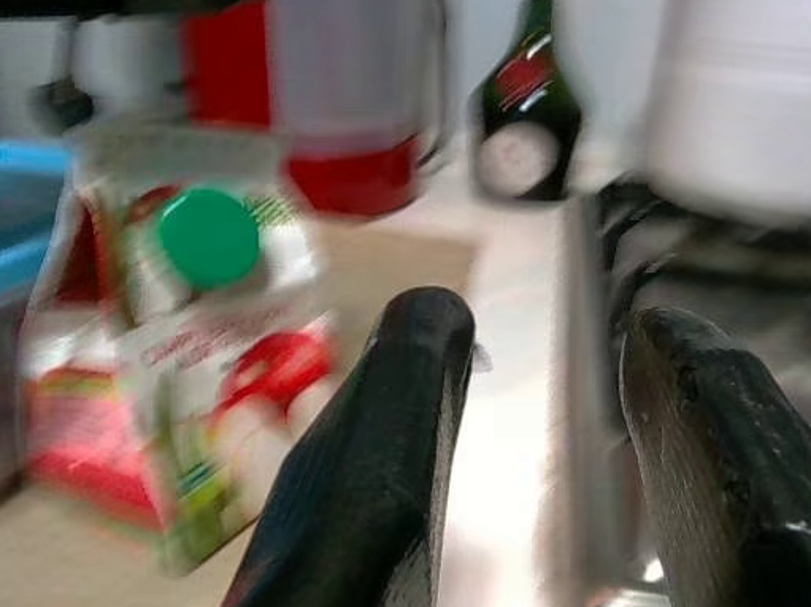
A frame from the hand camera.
**Filling the blank in 'the dark green bottle seen at (527, 106) is to the ___ of the green cap seen at (205, 229)', which word makes it true, left or right?
[a] left [b] right**
b

**If this photo were rotated a quarter turn clockwise, would the green cap seen at (205, 229) end up below or above the dark green bottle seen at (527, 106)?
[a] above [b] below**
a

**At a constant speed, which of the green cap seen at (205, 229) or the dark green bottle seen at (527, 106) would the camera reach sooner if heading straight for it?
[a] the green cap [b] the dark green bottle**
a

**Pulling a blind down over this picture from the top, which disappears first: the green cap seen at (205, 229) or the dark green bottle seen at (527, 106)?
[a] the dark green bottle [b] the green cap**
a

